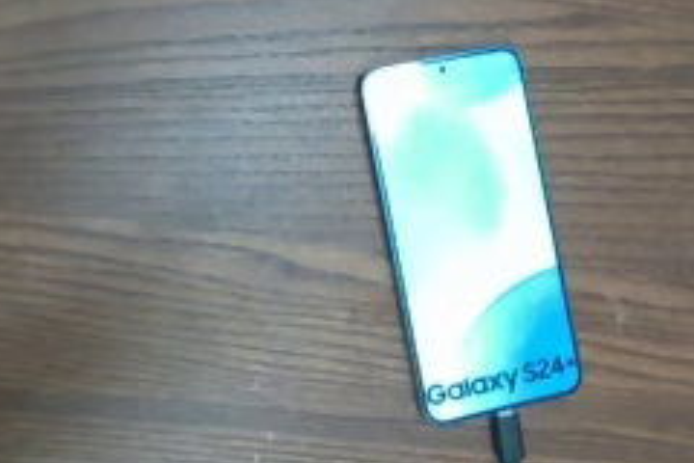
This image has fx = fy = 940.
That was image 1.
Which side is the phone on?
Right.
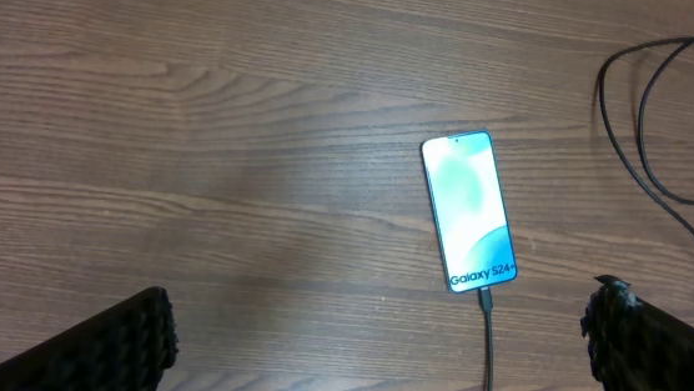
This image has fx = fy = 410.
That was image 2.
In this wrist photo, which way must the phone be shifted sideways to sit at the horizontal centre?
Left.
